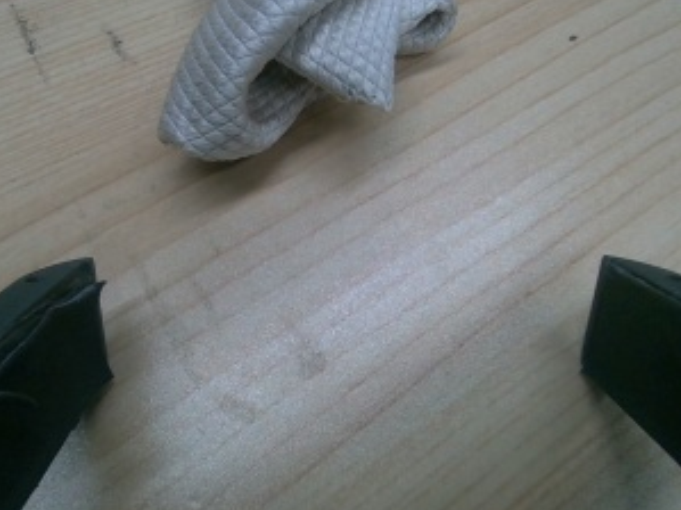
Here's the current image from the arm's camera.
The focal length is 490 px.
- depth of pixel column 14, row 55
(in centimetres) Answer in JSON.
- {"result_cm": 12.3}
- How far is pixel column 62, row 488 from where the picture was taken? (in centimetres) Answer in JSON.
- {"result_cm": 8.2}
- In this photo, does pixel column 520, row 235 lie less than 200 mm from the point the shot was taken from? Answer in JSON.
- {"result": true}
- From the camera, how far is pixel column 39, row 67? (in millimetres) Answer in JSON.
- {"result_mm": 122}
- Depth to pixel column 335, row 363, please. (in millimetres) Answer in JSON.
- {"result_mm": 96}
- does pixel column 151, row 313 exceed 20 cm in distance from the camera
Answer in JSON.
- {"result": false}
